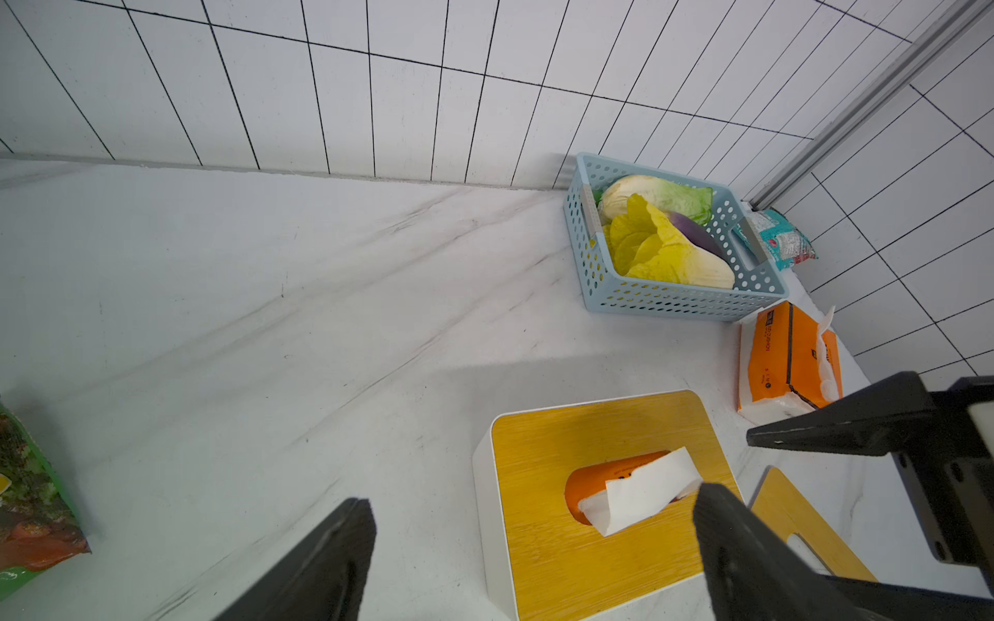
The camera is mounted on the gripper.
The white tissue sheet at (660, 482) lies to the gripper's right.
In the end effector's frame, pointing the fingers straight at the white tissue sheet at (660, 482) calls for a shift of 9 centimetres to the right and 10 centimetres down.
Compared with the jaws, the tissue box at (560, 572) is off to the right.
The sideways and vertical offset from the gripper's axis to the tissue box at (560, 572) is 3 centimetres to the right and 16 centimetres down.
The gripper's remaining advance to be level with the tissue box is 7 centimetres.
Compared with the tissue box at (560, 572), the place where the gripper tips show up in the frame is higher.
